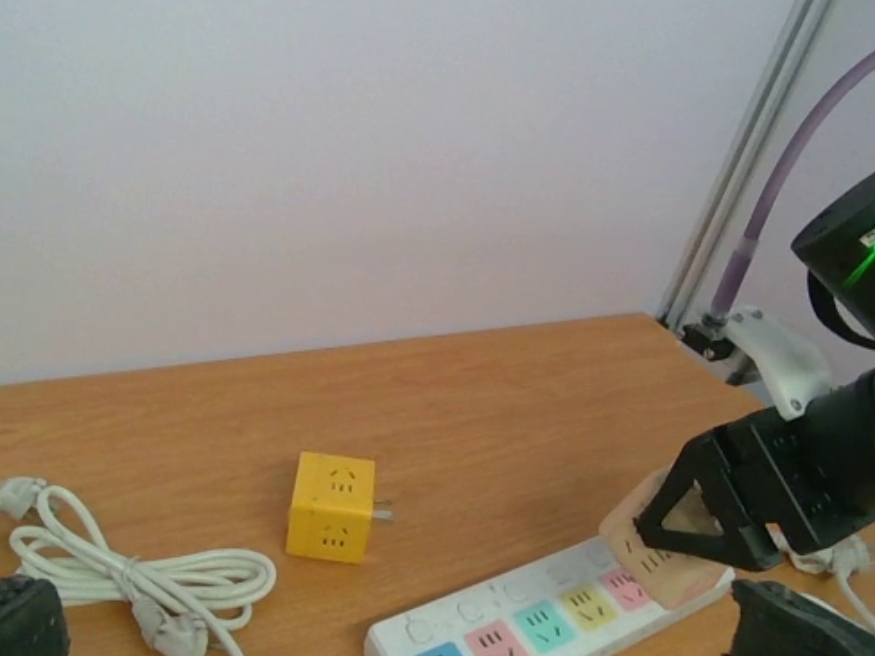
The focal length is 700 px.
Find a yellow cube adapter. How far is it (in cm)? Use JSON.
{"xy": [330, 511], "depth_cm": 50.0}
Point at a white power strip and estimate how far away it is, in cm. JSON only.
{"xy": [474, 653], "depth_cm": 45.4}
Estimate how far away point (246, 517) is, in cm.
55.6
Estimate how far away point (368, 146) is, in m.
0.653
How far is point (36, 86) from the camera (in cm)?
51.1
